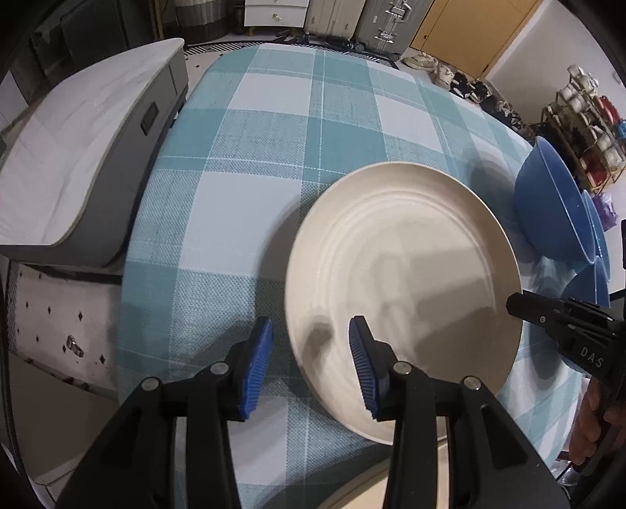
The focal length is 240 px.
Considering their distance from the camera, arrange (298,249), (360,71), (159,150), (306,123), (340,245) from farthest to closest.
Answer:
(159,150) → (360,71) → (306,123) → (340,245) → (298,249)

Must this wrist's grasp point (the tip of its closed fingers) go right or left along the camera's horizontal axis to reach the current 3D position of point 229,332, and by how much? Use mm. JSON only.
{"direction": "left", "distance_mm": 48}

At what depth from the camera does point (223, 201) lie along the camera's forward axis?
153 millimetres

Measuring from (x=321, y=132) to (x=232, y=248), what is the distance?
0.410ft

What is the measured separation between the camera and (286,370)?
0.430 ft

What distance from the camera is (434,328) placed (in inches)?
5.90

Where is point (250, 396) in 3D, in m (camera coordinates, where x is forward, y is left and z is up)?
(0.070, 0.020, -0.046)

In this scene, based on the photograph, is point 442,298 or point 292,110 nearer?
point 442,298

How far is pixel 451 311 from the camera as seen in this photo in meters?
0.155

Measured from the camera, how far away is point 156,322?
0.123m

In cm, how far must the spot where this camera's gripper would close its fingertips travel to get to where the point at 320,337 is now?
1.1

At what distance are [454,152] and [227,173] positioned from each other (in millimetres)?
241

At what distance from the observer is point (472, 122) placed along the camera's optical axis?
0.257 m

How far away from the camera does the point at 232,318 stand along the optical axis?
134 mm

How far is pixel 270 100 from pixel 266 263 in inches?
6.24

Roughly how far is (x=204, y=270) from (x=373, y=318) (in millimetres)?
110

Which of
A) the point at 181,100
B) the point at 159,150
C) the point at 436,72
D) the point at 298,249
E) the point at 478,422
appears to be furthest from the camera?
the point at 436,72

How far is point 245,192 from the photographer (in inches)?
6.21

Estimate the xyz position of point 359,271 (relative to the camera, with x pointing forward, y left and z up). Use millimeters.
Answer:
(151, -31, -7)

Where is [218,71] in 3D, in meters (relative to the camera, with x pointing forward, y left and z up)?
(0.194, 0.105, 0.213)

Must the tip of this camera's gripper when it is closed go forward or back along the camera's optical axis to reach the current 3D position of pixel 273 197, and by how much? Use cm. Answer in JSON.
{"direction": "forward", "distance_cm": 3.0}

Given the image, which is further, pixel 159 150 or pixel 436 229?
pixel 159 150

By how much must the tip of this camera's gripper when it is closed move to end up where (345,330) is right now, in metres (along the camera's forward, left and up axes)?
(0.008, -0.021, -0.007)

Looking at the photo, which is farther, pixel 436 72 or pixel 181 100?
pixel 436 72

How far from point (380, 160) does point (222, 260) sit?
0.496ft

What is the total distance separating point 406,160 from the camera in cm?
19.6

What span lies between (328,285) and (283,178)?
8.3cm
